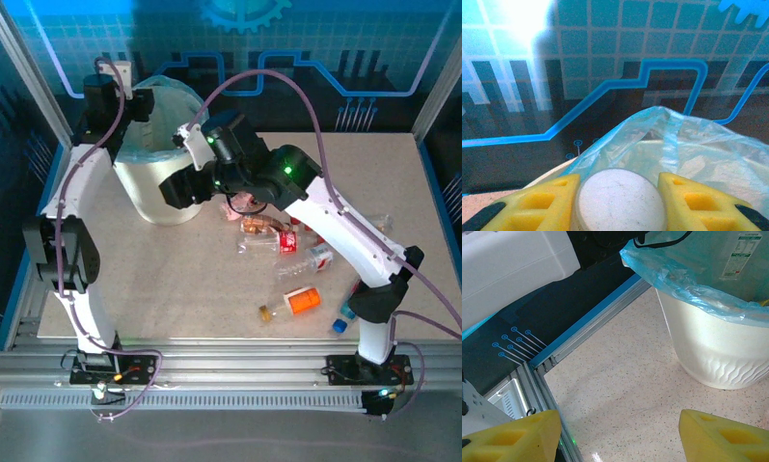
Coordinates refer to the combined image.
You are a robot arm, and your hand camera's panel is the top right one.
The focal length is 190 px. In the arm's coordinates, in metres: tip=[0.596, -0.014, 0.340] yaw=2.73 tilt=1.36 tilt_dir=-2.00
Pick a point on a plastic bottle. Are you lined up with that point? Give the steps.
Plastic bottle: at (620, 207)
Going straight down, the gripper lands at: (618, 183)
Error right in the image ≈ 0.000 m
Error up in the image ≈ -0.018 m
Image right, in the arm's axes = (cos(yaw), sin(yaw)) = (cos(2.73), sin(2.73)) = (-0.916, 0.400)
Image up, in the arm's axes = (-sin(yaw), cos(yaw)) = (-0.400, -0.916)
Move = error right * image right + error up * image up = 0.000 * (-0.916, 0.400) + (-0.018) * (-0.400, -0.916) = (0.007, 0.016) m
Goal = tip + move = (0.596, -0.014) + (0.007, 0.016) = (0.603, 0.002) m
Distance to move = sqrt(0.007^2 + 0.016^2) = 0.017 m
Lined up (within 0.02 m)? 0.017 < 0.02, so yes
